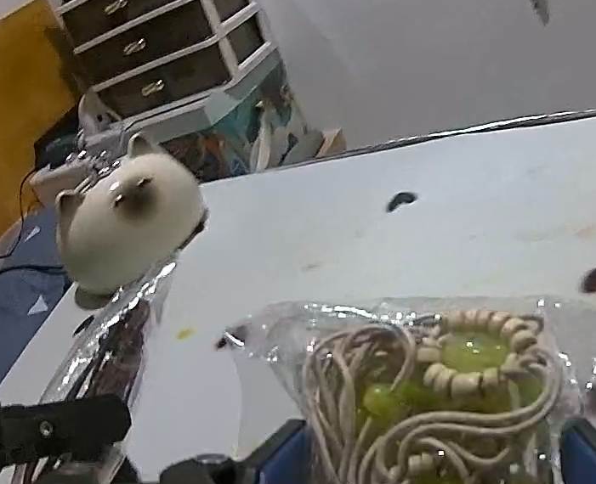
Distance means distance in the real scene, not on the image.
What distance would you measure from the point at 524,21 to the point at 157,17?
2.307ft

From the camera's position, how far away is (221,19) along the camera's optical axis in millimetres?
1173

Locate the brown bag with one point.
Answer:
[115,365]

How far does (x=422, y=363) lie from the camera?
13.1 cm

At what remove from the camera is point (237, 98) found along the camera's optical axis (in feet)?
3.965

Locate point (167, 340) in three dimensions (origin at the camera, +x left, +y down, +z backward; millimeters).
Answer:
(122, 88, -569)

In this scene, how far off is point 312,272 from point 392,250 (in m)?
0.075

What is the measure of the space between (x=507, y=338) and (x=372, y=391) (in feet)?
0.103

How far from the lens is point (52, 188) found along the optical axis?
1.346 meters

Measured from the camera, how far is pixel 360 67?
4.318 ft

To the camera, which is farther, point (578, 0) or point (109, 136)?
point (109, 136)

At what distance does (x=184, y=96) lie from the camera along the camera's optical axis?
48.08 inches

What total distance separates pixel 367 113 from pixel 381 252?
2.918 feet

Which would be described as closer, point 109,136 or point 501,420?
point 501,420

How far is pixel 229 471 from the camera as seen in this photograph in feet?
0.316

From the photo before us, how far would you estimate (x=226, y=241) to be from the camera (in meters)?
0.672

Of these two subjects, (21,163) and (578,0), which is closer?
(578,0)

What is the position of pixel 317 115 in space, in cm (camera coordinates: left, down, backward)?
(-3.9, -28.6, -142.4)
